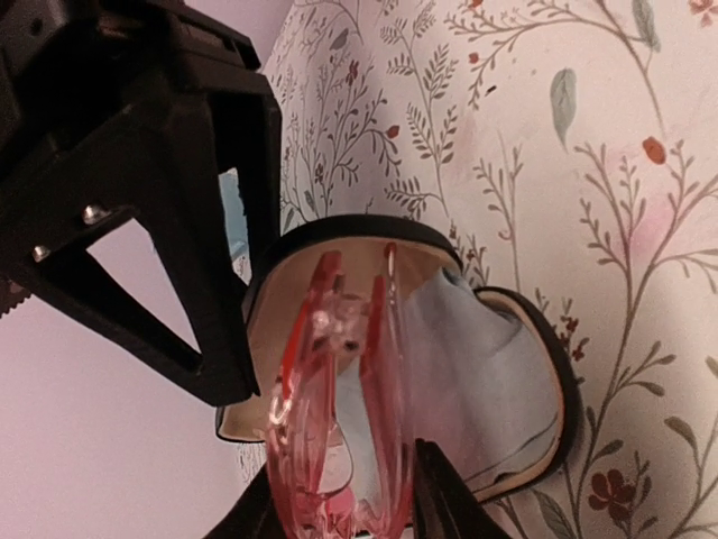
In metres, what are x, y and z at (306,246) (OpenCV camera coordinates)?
(-0.012, -0.005, 0.096)

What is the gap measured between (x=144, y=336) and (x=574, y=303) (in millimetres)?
117

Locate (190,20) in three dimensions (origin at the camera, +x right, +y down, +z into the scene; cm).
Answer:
(-4.2, -6.2, 7.8)

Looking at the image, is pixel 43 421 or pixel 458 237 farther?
pixel 43 421

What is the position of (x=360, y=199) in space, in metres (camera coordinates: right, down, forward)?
(0.003, -0.036, 0.212)

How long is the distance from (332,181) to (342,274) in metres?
0.156

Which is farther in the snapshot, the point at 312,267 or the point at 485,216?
the point at 485,216

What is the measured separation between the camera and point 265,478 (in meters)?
0.073

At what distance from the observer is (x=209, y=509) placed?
0.456m

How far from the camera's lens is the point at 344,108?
24.0cm

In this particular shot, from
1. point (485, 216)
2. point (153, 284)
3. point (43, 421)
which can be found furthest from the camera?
point (153, 284)

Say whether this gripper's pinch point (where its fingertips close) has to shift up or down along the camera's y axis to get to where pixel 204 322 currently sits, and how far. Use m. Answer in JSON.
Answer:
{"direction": "up", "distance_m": 0.038}

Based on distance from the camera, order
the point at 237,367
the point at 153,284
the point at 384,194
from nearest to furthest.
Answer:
the point at 237,367 < the point at 384,194 < the point at 153,284

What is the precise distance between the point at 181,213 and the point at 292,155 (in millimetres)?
278

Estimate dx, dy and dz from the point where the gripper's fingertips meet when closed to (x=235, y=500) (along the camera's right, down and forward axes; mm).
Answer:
(-181, 301, 386)

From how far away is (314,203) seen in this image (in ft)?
0.888

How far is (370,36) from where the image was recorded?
214 millimetres

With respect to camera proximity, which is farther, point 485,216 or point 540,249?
point 485,216

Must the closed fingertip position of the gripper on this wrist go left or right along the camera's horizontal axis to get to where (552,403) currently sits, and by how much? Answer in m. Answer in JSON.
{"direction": "right", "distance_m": 0.056}

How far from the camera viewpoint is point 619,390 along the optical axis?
0.080 m

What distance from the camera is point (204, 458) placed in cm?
49.2

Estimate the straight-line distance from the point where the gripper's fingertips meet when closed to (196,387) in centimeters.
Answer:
4.7

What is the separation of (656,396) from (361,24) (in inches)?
10.25

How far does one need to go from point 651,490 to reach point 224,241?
0.121m

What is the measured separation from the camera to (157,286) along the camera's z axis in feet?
1.907

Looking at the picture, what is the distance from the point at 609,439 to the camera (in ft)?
0.262

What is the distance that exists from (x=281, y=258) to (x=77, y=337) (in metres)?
0.576
